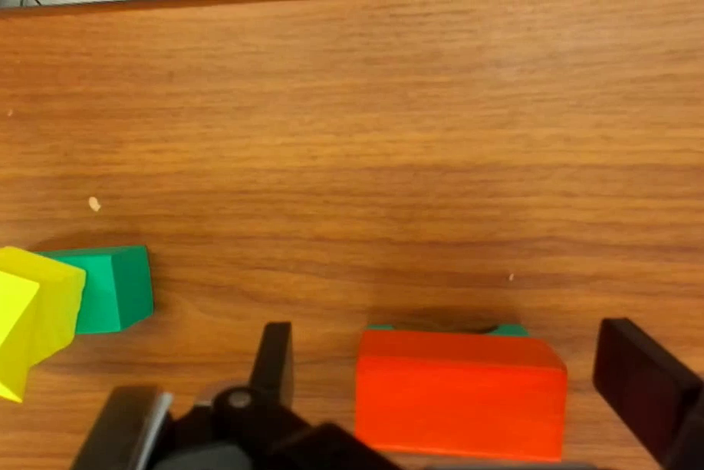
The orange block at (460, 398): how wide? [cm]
4.0 cm
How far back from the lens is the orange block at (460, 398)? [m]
0.174 m, roughly.
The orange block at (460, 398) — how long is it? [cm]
I'd say 6.4 cm.
